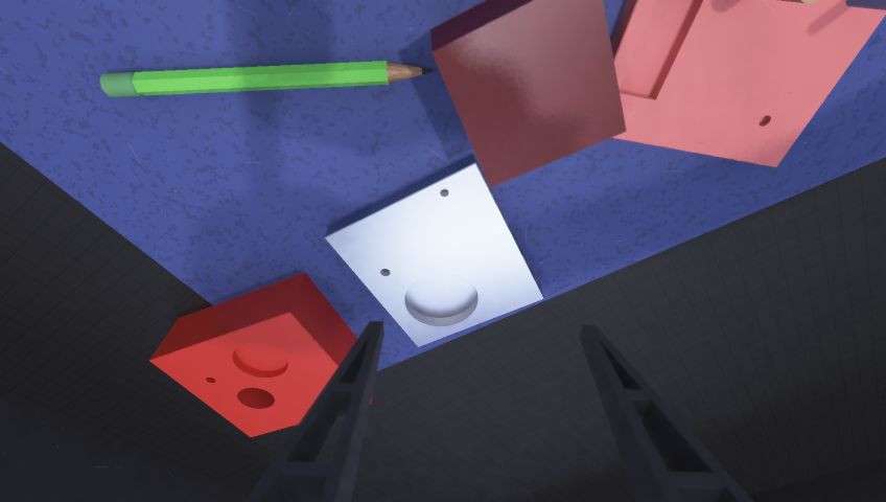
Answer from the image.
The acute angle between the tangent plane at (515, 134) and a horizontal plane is 0 degrees.
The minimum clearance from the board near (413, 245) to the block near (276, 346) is 3 cm.
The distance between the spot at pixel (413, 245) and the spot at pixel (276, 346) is 10 cm.
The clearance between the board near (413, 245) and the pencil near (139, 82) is 5 cm.
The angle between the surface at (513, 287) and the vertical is 90 degrees.
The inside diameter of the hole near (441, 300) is 5 cm.
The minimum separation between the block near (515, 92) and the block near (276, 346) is 13 cm.
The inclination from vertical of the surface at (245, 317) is 0 degrees.
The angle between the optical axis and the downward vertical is 36 degrees.
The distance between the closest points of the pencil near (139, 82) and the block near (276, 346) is 11 cm.
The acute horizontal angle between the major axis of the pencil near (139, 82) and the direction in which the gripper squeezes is 2 degrees.
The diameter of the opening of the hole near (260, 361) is 3 cm.
